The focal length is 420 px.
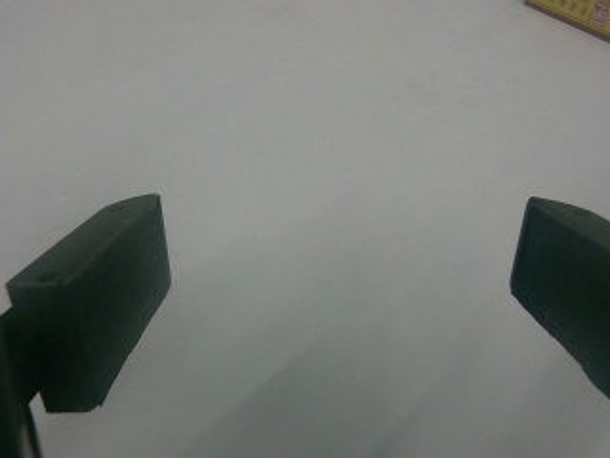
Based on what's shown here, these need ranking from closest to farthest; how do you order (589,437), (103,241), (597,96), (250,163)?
(103,241)
(589,437)
(250,163)
(597,96)

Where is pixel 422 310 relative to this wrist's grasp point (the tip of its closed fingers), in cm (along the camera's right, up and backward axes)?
(2.8, -2.6, -2.9)

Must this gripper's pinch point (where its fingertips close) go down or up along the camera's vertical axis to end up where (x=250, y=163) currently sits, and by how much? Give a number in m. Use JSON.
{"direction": "up", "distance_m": 0.032}

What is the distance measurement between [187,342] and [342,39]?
0.208 meters

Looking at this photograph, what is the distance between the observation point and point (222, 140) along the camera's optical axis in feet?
0.657

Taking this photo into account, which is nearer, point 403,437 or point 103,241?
point 103,241

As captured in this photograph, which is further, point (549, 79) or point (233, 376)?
point (549, 79)

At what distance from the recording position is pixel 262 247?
0.522 feet

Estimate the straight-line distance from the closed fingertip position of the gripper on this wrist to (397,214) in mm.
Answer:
62

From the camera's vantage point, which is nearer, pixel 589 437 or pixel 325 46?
pixel 589 437

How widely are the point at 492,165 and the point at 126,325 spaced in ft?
0.536

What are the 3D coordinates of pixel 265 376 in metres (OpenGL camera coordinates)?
(-0.012, -0.046, -0.128)

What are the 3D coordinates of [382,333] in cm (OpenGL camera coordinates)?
(2.5, -3.4, -13.6)

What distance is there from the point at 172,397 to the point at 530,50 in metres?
0.265

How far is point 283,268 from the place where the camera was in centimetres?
15.3

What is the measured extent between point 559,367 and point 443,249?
2.10 inches

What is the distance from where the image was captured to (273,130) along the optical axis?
0.203m

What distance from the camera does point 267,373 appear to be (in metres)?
0.129

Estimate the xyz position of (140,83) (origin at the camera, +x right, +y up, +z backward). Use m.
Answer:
(-0.093, 0.082, -0.234)

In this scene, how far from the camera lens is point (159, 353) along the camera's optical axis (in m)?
0.134

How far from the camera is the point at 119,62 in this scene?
0.250 m

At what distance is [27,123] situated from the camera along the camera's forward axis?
8.40 inches

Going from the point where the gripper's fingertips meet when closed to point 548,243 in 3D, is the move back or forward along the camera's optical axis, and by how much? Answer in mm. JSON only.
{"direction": "back", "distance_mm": 25}

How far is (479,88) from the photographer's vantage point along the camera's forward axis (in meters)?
0.221

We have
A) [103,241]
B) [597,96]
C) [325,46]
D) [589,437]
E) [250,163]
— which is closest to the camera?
[103,241]

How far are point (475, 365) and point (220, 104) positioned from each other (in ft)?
0.565

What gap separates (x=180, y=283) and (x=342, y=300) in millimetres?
59
